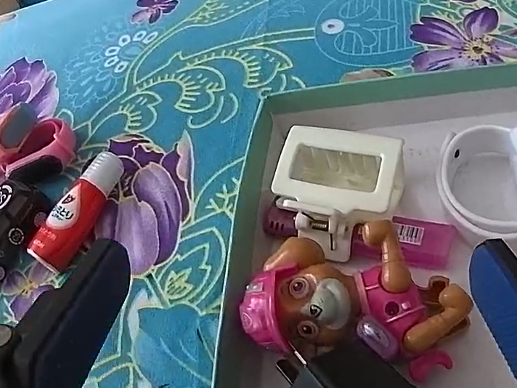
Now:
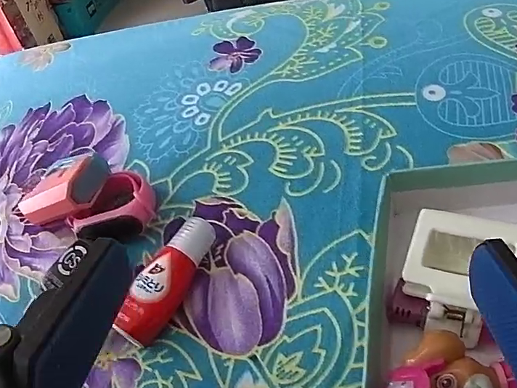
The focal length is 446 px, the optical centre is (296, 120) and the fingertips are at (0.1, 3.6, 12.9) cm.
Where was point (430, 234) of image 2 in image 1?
[297, 148]
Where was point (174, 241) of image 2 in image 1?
[86, 174]
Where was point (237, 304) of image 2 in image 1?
[139, 228]
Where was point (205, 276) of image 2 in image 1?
[114, 206]
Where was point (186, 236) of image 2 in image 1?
[97, 169]
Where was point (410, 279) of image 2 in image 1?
[279, 192]
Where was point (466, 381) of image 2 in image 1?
[318, 285]
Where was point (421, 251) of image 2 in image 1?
[289, 165]
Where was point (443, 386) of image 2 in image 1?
[294, 290]
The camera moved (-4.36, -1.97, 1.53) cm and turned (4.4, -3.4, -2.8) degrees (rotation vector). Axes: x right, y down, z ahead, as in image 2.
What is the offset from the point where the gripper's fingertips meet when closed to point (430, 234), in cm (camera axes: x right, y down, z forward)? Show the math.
Same point in image 1: (297, 148)
Lens distortion: small
With the camera's turn undone = (297, 148) rotated by (-4.4, 3.4, 2.8) degrees = (321, 183)
Disparity in x = 321 - 430 = -109 px
Pixels from centre = 321 - 296 = 25 px
Depth = (focal length * move right - pixels from centre * move ahead) / disparity = (446 * (-4.36) - 25 * 1.53) / (-109) = (-1944.56 - 38.25) / (-109) = -1982.81 / (-109) = 18.2 cm
Right of the camera: about 5.8 cm
Down from the camera: about 4.9 cm
From the fingertips = (right, down, depth) - fingertips = (5.8, 4.9, 18.2) - (0.1, 3.6, 12.9) = (5.7, 1.3, 5.3) cm
Between the fingers? no
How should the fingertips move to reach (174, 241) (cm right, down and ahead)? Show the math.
Same point in image 1: (86, 174)
Lens distortion: too large to triangulate
Depth: about 21.6 cm
Right of the camera: about -6.2 cm
Down from the camera: about 6.2 cm
From the fingertips = (right, down, depth) - fingertips = (-6.2, 6.2, 21.6) - (0.1, 3.6, 12.9) = (-6.3, 2.6, 8.7) cm
Between the fingers? no
